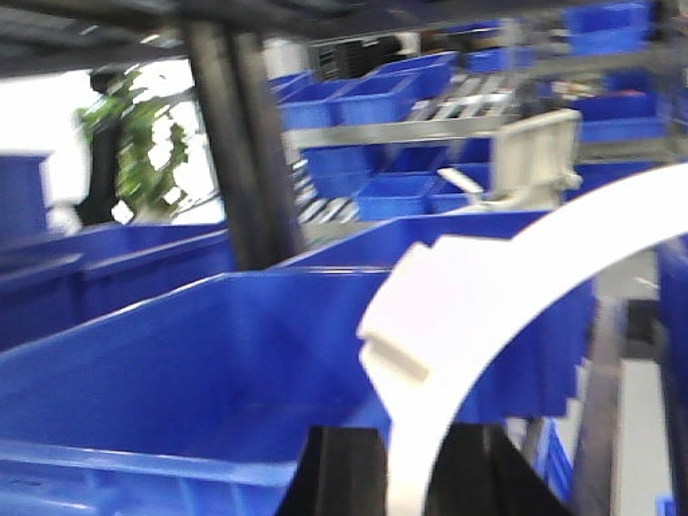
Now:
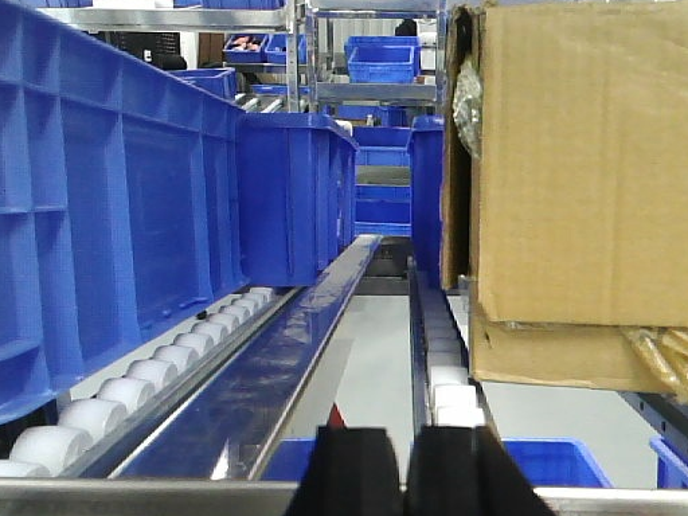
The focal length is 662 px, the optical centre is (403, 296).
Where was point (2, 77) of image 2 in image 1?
hidden
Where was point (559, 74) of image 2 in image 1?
out of view
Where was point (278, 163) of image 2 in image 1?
hidden
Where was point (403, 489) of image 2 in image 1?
on the gripper
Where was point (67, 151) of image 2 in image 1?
hidden
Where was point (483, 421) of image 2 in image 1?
out of view
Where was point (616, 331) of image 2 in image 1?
out of view
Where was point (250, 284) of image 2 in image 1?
[501, 414]
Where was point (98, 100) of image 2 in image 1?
hidden
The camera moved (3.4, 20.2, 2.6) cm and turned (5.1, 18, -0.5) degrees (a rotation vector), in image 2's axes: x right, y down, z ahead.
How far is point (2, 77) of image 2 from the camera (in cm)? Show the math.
Match in image 1: hidden, so can't triangulate
Depth by eye ≈ 25.7 cm
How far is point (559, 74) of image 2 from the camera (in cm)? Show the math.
Match in image 1: out of view, so can't triangulate
Depth by eye ≈ 31.9 cm
